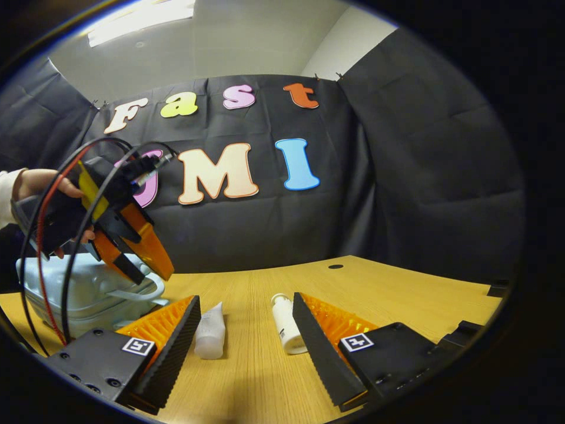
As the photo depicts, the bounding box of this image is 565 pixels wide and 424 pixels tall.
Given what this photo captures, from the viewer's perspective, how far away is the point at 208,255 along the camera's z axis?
79.8 centimetres

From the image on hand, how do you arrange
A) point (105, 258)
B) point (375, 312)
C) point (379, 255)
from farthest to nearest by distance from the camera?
point (379, 255) > point (375, 312) > point (105, 258)

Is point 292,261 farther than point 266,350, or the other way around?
point 292,261

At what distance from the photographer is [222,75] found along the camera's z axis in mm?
1231

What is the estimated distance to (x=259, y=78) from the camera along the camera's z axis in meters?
1.096

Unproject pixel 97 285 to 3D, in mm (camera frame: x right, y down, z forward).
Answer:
(-258, 122, 150)

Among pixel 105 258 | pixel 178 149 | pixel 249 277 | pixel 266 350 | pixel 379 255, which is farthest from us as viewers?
pixel 379 255

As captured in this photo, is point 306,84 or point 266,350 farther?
point 306,84

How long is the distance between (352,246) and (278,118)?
3.058 ft

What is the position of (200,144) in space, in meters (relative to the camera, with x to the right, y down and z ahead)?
(-0.425, -0.421, 0.892)

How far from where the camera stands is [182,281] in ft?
1.915

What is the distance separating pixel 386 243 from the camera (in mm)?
983

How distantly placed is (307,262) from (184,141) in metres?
0.969

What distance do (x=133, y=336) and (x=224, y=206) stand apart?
82.3 centimetres

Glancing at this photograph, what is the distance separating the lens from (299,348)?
0.189 meters

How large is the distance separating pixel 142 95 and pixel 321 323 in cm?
170.0

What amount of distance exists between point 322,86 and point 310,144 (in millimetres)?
735

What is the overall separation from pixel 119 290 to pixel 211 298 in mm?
273

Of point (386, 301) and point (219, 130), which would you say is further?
point (219, 130)

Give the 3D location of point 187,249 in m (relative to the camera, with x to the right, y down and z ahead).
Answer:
(-0.435, 0.202, 0.781)

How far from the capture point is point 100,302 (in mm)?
142

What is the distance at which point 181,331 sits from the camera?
0.257 feet

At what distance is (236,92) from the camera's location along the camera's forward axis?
102.8 centimetres
